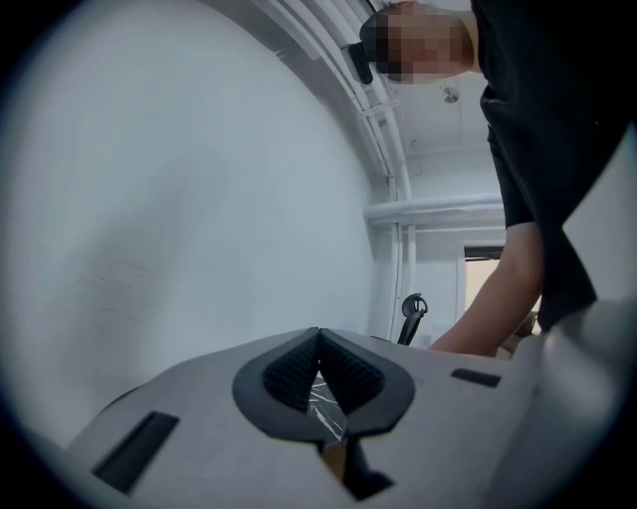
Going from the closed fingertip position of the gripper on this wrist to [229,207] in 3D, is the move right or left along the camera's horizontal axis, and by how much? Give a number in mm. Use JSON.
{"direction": "left", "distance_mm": 369}

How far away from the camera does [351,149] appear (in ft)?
4.930

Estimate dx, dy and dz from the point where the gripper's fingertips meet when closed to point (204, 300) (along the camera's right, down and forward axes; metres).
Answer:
(-0.427, 0.111, 0.350)

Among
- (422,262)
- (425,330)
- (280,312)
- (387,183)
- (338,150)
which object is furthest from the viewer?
(387,183)

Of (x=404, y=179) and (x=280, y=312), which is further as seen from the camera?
(x=404, y=179)

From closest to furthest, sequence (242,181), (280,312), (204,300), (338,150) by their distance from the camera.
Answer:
(204,300) < (242,181) < (280,312) < (338,150)

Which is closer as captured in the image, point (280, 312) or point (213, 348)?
point (213, 348)

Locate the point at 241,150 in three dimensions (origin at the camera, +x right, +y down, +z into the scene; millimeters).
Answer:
(-350, -478, 551)

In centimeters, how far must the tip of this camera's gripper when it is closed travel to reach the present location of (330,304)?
108.4

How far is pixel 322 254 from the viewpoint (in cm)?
105.5

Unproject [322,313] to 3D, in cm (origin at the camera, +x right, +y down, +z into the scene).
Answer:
(3.0, 42.2, 105.3)

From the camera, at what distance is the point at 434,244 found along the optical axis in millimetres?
1605

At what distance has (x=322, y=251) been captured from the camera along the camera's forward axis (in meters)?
1.055

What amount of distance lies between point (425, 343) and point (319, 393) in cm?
158.0

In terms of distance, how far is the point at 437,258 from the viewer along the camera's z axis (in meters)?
1.548

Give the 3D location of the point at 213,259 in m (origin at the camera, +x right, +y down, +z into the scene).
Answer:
(-0.393, 0.015, 0.494)

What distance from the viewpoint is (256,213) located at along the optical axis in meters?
0.641

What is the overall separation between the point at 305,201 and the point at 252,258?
1.625 ft

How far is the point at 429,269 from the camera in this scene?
5.157ft

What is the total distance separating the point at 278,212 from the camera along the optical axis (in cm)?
74.1

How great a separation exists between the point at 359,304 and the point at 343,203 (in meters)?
1.107

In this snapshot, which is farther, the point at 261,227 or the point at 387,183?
the point at 387,183

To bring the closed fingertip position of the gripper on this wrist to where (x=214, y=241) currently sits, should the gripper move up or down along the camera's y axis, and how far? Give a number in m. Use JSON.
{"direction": "up", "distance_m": 0.110}

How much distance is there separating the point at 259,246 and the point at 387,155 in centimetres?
186.7

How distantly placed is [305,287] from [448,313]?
1.675m

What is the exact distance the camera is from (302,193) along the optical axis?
88.1 cm

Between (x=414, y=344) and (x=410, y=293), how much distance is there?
620 mm
